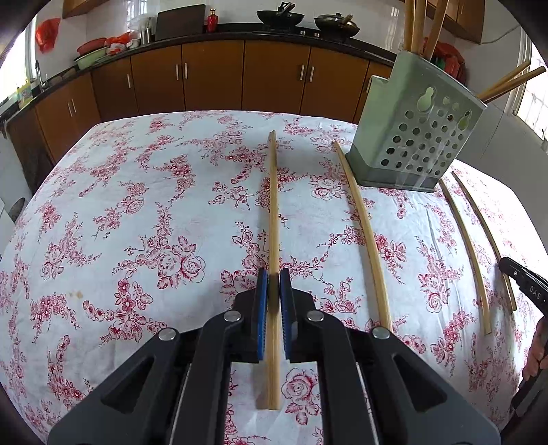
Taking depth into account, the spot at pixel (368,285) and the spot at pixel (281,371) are 7.9 cm apart.
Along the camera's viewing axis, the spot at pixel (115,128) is 24.0 cm out.
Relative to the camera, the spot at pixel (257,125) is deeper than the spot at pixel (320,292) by 12.3 cm.
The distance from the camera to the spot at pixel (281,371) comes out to 9.2 cm.
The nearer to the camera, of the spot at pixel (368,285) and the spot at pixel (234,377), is the spot at pixel (234,377).
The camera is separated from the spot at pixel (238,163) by 19.6 cm.
